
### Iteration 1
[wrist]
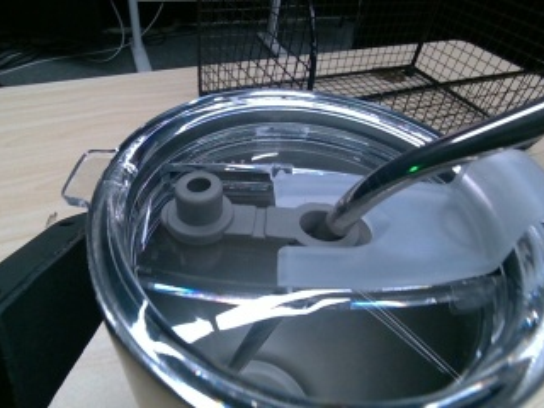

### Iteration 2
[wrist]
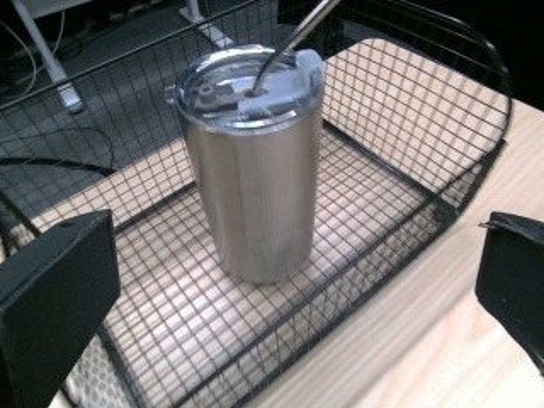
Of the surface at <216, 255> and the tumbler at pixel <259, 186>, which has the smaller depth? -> The tumbler at pixel <259, 186>
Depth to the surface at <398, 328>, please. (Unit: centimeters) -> Roughly 29.5 cm
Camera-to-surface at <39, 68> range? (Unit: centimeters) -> Roughly 169.6 cm
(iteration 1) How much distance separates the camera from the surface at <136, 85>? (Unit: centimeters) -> Roughly 42.4 cm
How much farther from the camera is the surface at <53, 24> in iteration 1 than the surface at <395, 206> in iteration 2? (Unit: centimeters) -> 124.0 cm
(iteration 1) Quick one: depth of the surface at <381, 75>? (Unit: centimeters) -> Roughly 52.3 cm
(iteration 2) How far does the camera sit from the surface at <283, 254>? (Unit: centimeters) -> Roughly 27.7 cm
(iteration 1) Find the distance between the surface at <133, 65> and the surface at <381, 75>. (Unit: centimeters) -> Roughly 158.9 cm
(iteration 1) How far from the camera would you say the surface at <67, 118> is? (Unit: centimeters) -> Roughly 36.3 cm
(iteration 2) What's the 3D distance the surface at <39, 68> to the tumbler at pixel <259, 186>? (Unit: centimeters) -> Roughly 193.5 cm
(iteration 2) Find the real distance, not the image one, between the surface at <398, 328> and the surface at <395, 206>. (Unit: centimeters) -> Roughly 12.3 cm
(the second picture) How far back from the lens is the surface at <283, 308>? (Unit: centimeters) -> Roughly 30.6 cm
